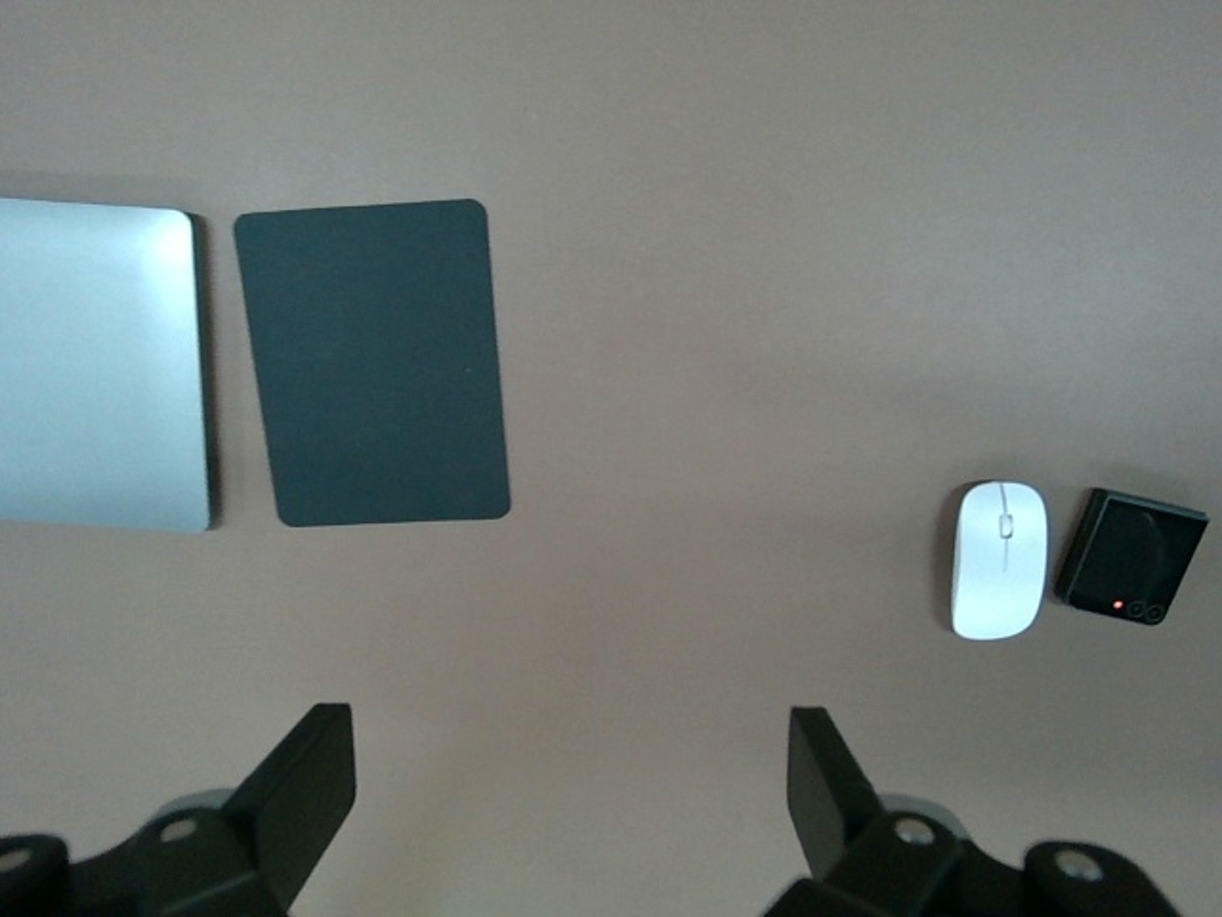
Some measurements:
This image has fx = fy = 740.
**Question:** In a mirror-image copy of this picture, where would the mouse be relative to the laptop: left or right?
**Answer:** left

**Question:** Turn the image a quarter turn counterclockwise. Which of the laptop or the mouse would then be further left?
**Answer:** the laptop

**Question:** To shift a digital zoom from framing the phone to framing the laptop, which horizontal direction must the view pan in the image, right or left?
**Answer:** left

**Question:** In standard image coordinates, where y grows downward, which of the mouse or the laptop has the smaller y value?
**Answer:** the laptop

